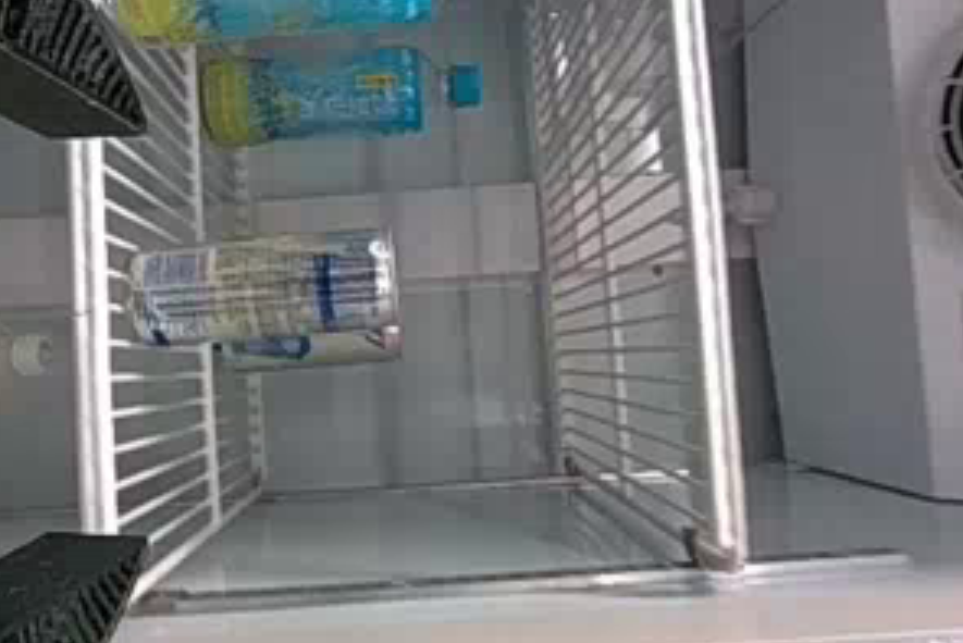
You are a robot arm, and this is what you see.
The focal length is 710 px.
the can at (279, 285)_width:
5 cm
the can at (279, 285) estimated length:
13 cm
